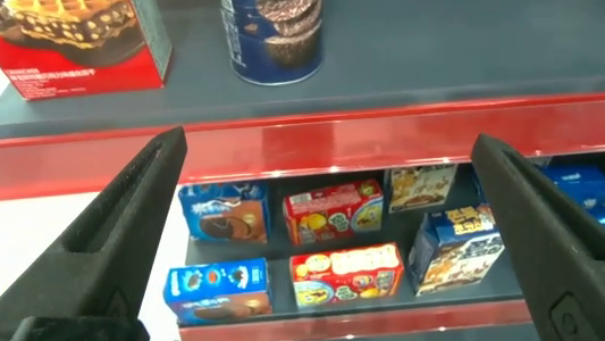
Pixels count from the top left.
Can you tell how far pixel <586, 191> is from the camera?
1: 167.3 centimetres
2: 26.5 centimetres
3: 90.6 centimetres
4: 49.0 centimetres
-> 4
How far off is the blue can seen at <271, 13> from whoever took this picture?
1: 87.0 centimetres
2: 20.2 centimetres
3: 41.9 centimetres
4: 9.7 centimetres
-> 2
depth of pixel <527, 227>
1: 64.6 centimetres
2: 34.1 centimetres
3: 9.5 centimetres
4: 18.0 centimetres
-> 3
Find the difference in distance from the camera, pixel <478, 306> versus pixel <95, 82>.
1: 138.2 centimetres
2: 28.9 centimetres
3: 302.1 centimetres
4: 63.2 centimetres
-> 2
